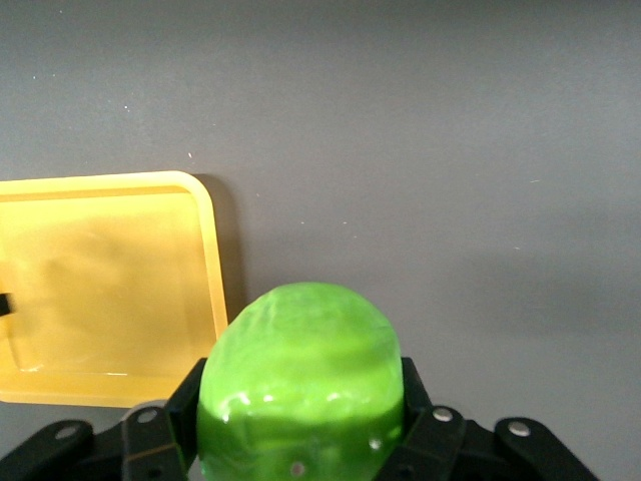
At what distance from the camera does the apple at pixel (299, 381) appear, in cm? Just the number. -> 12.5
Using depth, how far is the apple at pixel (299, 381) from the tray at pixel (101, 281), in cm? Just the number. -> 39.9
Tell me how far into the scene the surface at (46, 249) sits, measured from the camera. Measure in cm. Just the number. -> 44.0
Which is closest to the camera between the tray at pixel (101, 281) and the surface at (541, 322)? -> surface at (541, 322)
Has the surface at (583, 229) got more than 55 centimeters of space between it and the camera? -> no
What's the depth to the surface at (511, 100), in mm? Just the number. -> 338
